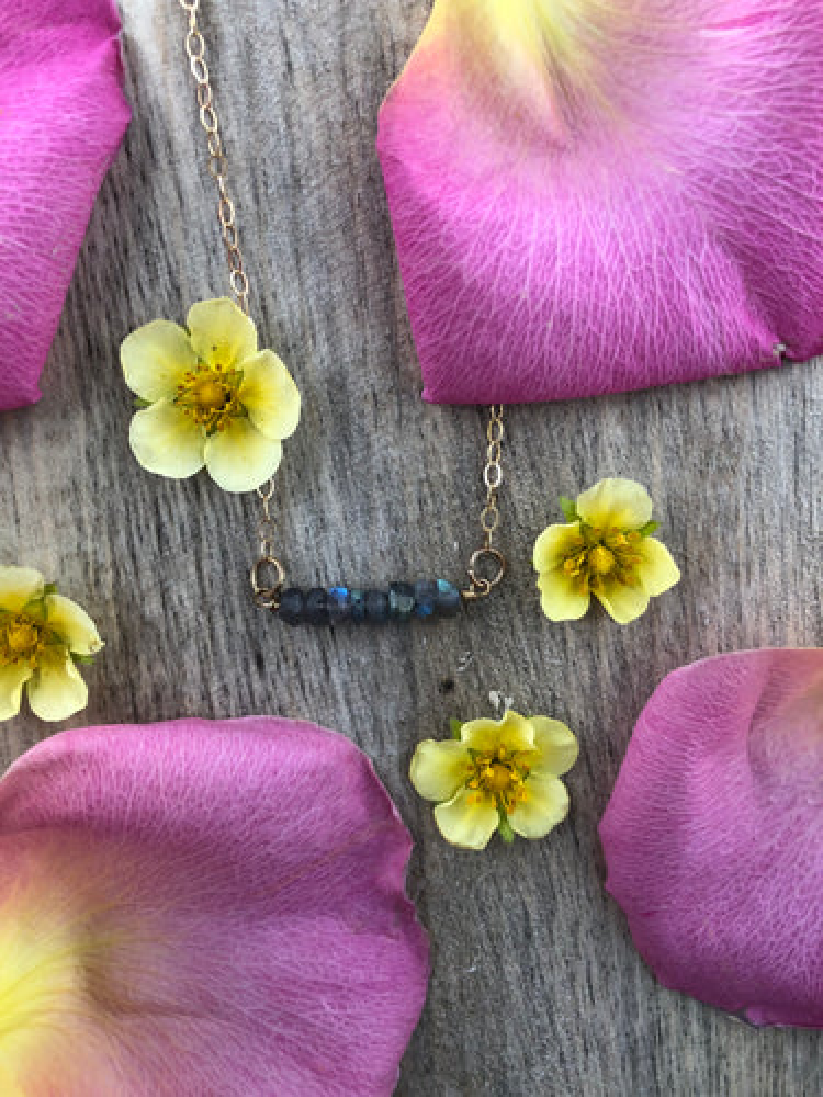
the yellow flower at pixel (209, 398) - width	0.021 meters
the yellow flower at pixel (209, 398) distance to camera	0.167 meters
the beaded bar pendant z distance from camera	0.172 meters
distance from camera to the orange flower center at pixel (602, 558)	0.168 meters
